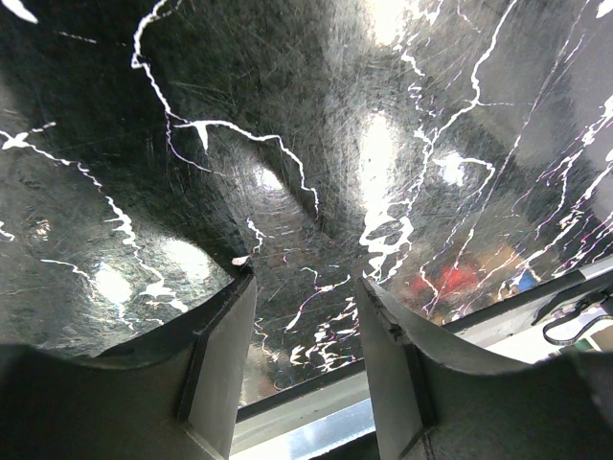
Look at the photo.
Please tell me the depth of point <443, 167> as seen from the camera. Point <443, 167> sits about 13.7 cm away.
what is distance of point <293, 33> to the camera Looks like 7.9 cm.
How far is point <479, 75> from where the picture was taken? Somewhere near 10.8 cm.
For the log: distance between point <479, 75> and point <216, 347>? 10.5 cm or so.
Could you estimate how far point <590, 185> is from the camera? The camera is 19.9 cm from point <590, 185>.
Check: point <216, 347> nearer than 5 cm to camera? No
